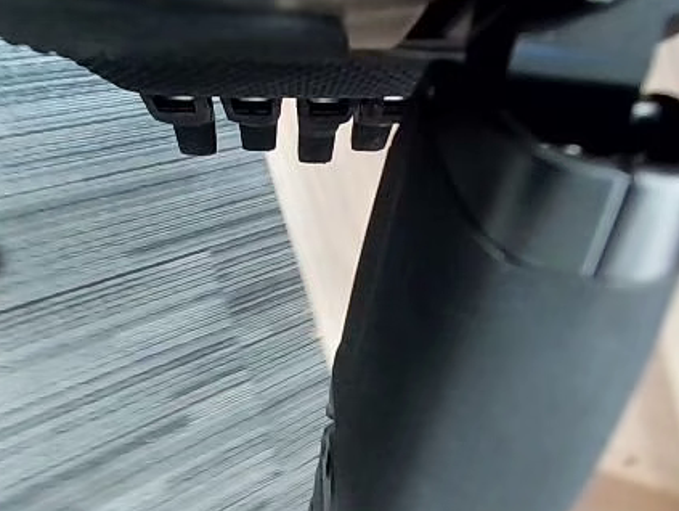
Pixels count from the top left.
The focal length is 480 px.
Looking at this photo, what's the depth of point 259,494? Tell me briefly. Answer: The distance between the lens and point 259,494 is 64.3 cm.
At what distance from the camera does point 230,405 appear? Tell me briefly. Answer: Relative to the camera, point 230,405 sits at a depth of 62.7 cm.
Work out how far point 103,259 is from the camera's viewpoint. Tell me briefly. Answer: Looking through the camera, point 103,259 is about 54.9 cm away.
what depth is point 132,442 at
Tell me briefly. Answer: Point 132,442 lies at roughly 56.4 cm from the camera.
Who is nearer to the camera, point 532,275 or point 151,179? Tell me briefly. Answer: Point 532,275 and point 151,179 differ in depth, and the closer of them is point 532,275.
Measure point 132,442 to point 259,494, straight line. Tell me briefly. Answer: The 3D distance between point 132,442 and point 259,494 comes to 18.5 cm.
